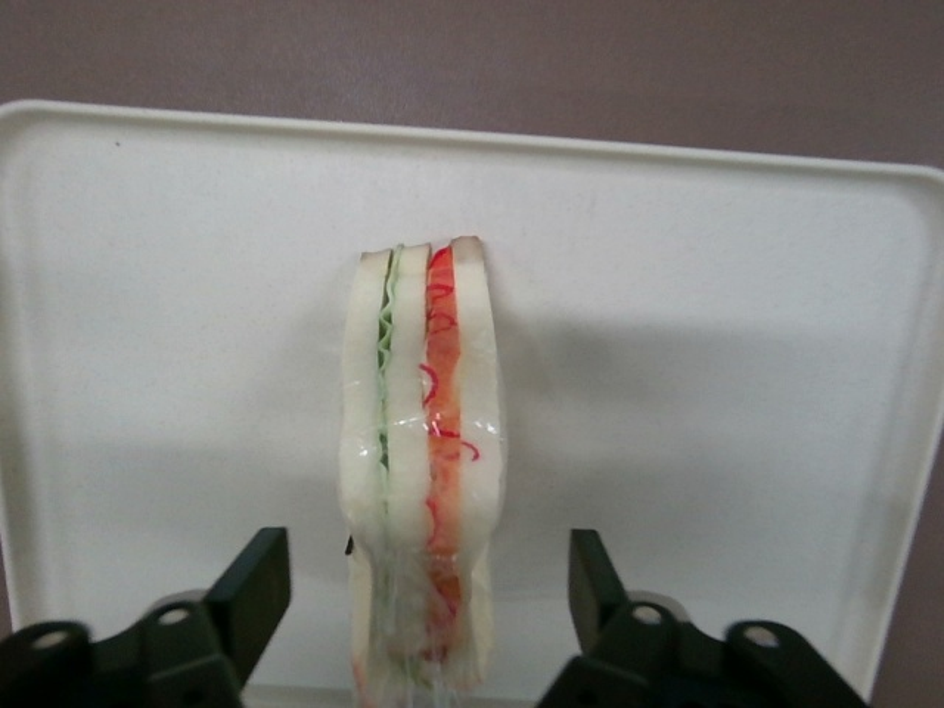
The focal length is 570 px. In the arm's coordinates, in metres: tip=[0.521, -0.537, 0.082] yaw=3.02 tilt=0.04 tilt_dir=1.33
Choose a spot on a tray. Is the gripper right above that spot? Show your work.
Tray: pixel (719, 317)
Where the gripper would land: (433, 544)
Offset right in the image ~ 0.110 m
Offset up in the image ~ 0.055 m
Image right, in the arm's axes = (cos(yaw), sin(yaw)) = (cos(3.02), sin(3.02)) = (-0.993, 0.121)
Image up, in the arm's axes = (-sin(yaw), cos(yaw)) = (-0.121, -0.993)
Move = offset right * image right + offset up * image up = 0.110 * (-0.993, 0.121) + 0.055 * (-0.121, -0.993) = (-0.116, -0.041) m
New position = tip + move = (0.521, -0.537) + (-0.116, -0.041) = (0.405, -0.578) m
Distance to move = sqrt((-0.116)**2 + (-0.041)**2) = 0.123 m
Lined up (within 0.02 m)? 0.123 >= 0.02, so no
